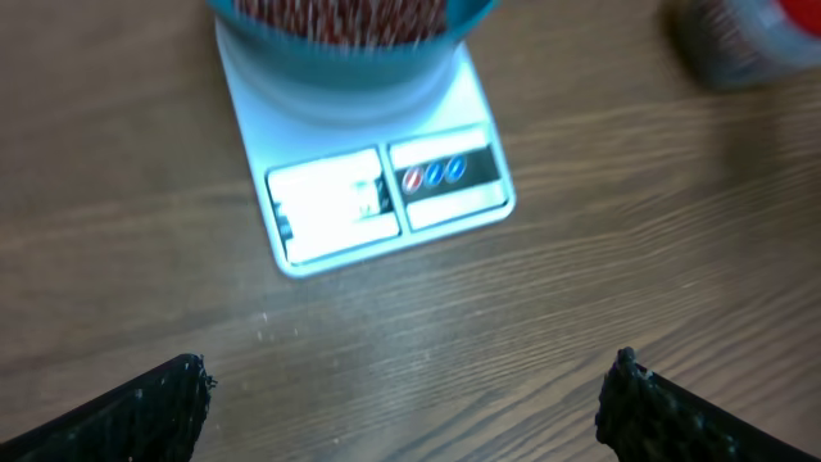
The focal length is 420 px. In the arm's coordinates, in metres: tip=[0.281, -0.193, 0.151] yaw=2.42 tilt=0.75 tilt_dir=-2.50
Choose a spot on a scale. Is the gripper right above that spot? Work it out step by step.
Scale: pixel (380, 172)
Where the gripper would land: (357, 360)
Error right in the picture ≈ 0.006 m
Error up in the picture ≈ 0.109 m
Picture right, in the arm's axes = (cos(yaw), sin(yaw)) = (cos(2.42), sin(2.42)) = (-0.751, 0.661)
Picture up, in the arm's axes = (-sin(yaw), cos(yaw)) = (-0.661, -0.751)
Move = error right × picture right + error up × picture up = 0.006 × (-0.751, 0.661) + 0.109 × (-0.661, -0.751) = (-0.077, -0.078) m
Target = tip + move = (0.281, -0.193) + (-0.077, -0.078) = (0.204, -0.271) m
Length of the move = √((-0.077)² + (-0.078)²) = 0.110 m
Lined up (within 0.02 m)? 0.110 ≥ 0.02, so no
